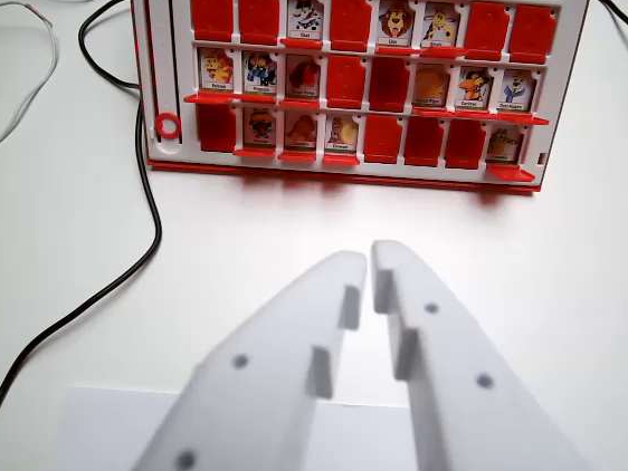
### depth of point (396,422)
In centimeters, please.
roughly 24.0 cm

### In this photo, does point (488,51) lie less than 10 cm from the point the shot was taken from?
no

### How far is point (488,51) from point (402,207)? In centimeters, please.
roughly 12.4 cm

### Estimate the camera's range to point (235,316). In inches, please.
roughly 10.4 in

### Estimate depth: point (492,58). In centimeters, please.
roughly 26.0 cm

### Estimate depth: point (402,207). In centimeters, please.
roughly 30.0 cm

